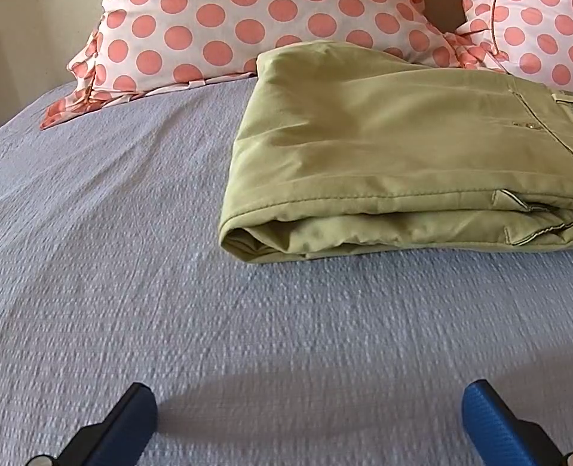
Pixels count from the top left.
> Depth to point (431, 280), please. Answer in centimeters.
It's roughly 14.4 cm from the lens.
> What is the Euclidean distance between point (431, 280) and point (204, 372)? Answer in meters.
Around 0.098 m.
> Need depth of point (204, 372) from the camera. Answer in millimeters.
117 mm from the camera.
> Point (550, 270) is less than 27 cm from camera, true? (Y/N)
Y
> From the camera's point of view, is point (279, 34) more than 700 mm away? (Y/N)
N
